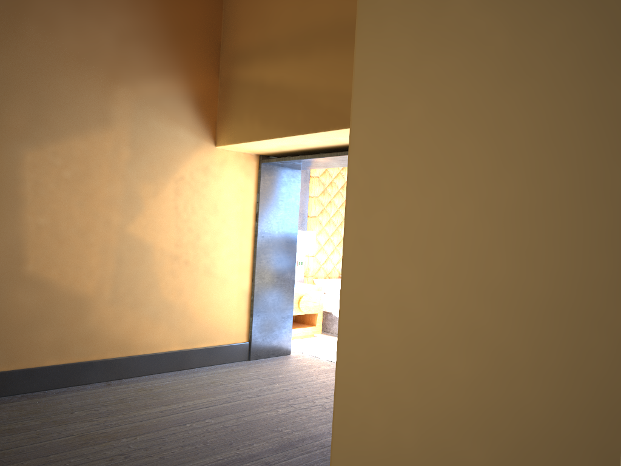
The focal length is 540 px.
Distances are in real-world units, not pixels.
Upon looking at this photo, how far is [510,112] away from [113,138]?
177 inches

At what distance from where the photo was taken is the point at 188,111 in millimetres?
5121

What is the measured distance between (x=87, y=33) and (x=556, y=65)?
15.2 feet

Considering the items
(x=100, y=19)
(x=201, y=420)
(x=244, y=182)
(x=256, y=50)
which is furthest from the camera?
(x=244, y=182)

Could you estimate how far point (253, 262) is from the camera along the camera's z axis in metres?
5.76

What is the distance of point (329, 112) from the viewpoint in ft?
13.8

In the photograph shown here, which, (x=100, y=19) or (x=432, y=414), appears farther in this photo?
(x=100, y=19)

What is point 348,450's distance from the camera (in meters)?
0.80

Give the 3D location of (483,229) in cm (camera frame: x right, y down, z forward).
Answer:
(21, -2, 65)

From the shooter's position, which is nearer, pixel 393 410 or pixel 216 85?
pixel 393 410

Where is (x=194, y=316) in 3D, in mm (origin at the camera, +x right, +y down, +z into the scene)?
(-1137, 709, 5290)

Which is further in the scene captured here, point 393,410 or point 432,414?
point 393,410

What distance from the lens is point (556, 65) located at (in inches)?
23.5

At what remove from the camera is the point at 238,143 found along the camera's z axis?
16.7 ft

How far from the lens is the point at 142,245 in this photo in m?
4.87

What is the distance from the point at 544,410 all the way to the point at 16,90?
451 cm

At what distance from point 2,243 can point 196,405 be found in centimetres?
192

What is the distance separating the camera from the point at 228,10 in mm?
5264

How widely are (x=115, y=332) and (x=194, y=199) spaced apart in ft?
4.67

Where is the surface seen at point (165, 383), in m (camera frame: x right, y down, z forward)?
(-1.28, 1.23, 4.75)

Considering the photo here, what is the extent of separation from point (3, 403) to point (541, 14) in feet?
14.6

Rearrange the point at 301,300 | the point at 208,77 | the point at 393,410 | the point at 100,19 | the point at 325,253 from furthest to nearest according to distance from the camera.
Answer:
the point at 325,253 → the point at 301,300 → the point at 208,77 → the point at 100,19 → the point at 393,410

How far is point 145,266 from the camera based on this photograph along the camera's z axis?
4.90m
